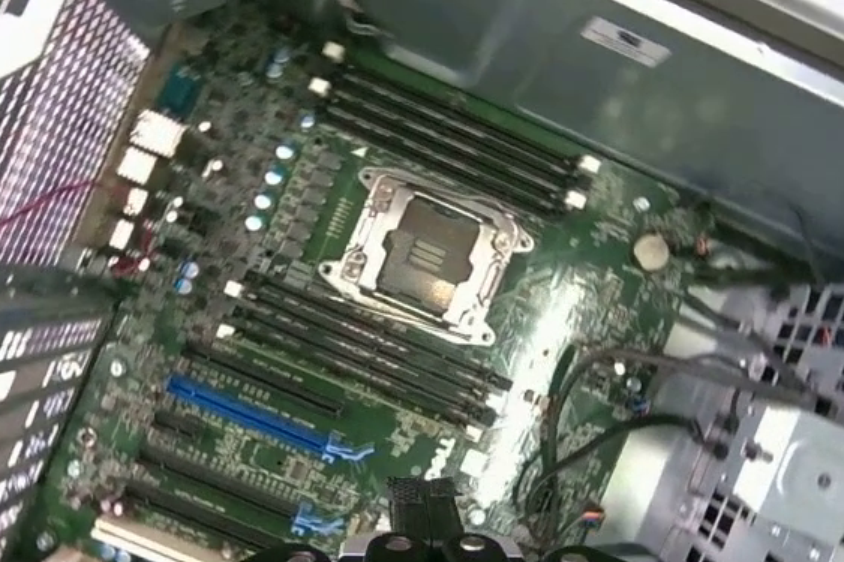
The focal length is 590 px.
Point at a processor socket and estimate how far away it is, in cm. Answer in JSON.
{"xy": [429, 251], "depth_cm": 32.5}
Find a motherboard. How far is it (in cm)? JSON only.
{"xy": [362, 273], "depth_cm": 31.8}
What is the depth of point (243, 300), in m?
0.32
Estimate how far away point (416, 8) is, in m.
0.26
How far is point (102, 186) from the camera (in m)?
0.29
